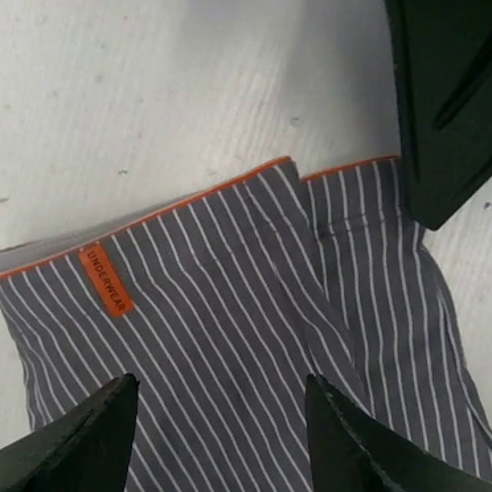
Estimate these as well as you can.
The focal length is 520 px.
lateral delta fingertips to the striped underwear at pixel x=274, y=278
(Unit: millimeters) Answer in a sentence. The horizontal offset in the image from the tool tip to the striped underwear at pixel x=274, y=278 is 18 mm to the right.
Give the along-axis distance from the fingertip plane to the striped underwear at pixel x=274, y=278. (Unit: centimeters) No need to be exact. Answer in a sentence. The gripper's remaining advance to be level with the striped underwear at pixel x=274, y=278 is 6 cm.
